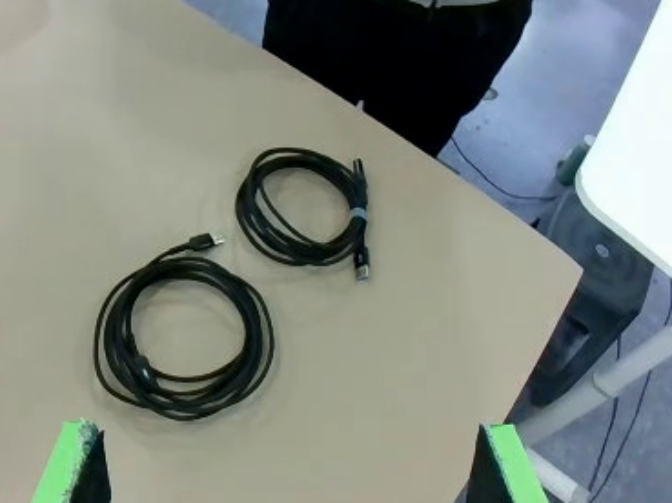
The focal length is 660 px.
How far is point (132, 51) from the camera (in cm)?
74.0
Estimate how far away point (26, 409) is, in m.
0.52
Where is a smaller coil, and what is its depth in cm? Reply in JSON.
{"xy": [356, 223], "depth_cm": 63.4}
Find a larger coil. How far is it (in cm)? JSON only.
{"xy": [115, 339], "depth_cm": 54.9}
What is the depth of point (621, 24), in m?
2.48
